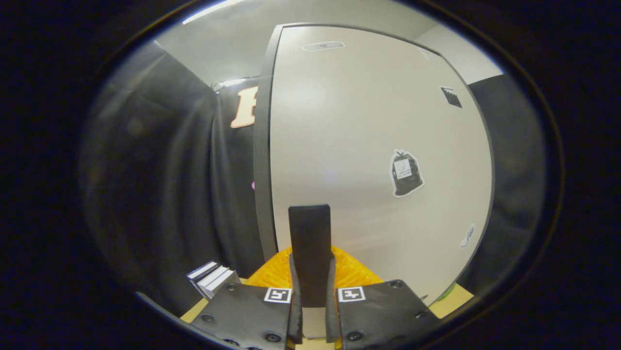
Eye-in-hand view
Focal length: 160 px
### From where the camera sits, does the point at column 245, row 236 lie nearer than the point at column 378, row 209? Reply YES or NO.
NO

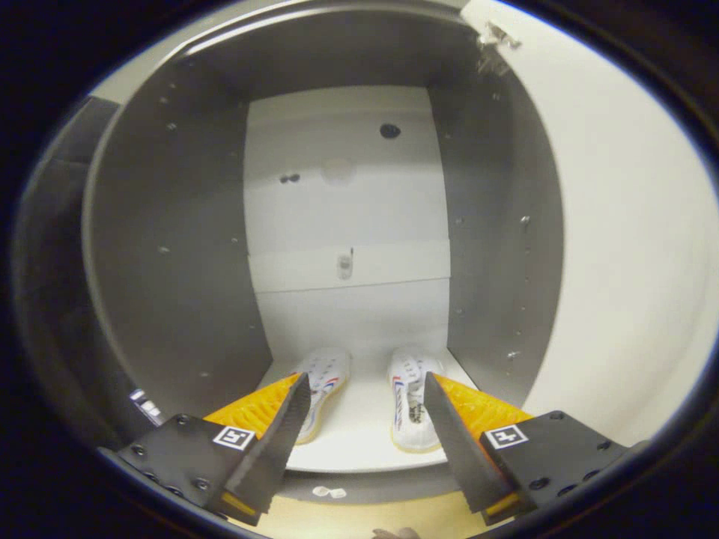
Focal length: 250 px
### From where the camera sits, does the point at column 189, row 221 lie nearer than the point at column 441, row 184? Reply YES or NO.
YES

